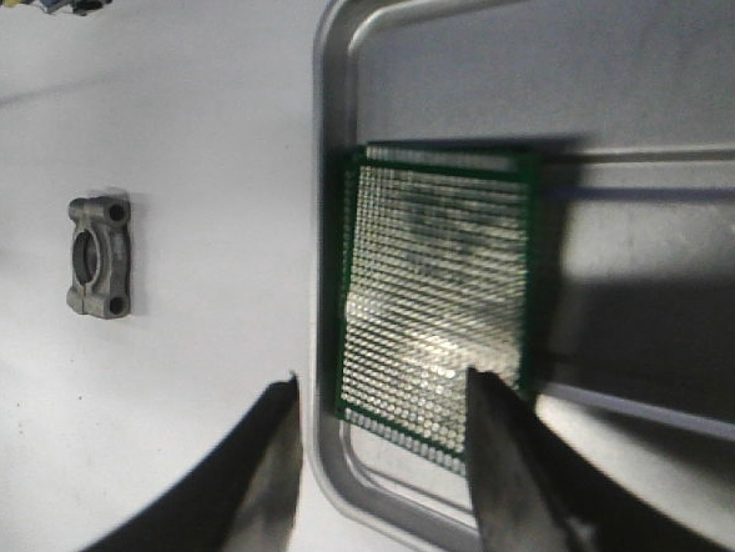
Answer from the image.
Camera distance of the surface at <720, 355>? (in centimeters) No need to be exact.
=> Somewhere near 12 cm.
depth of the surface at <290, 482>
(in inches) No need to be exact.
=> Around 4 in.
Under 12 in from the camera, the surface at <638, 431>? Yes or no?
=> yes
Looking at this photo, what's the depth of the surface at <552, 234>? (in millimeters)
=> About 137 mm from the camera.
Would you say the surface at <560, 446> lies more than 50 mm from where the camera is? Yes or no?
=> yes
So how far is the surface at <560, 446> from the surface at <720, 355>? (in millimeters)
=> Roughly 50 mm.
